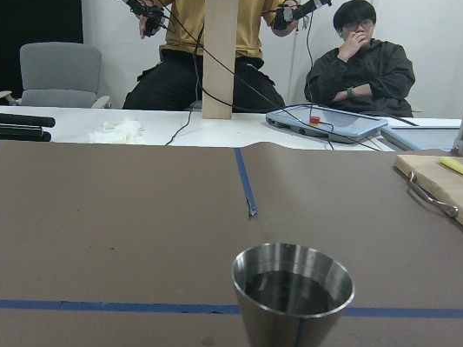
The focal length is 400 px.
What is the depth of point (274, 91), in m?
1.52
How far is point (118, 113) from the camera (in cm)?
128.8
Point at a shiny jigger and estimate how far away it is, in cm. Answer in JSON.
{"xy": [294, 291], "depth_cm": 17.5}
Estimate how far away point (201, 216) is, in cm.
45.1
